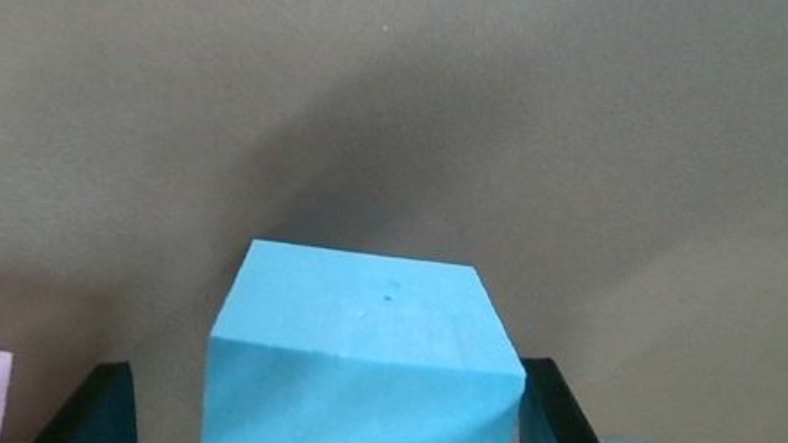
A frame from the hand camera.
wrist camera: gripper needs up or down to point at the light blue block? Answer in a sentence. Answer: From the wrist cam's viewpoint, getting the tool on the light blue block means going up.
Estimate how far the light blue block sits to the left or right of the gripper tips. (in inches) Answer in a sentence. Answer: With respect to the gripper tips, the lateral displacement of the light blue block is 0.4 in to the right.
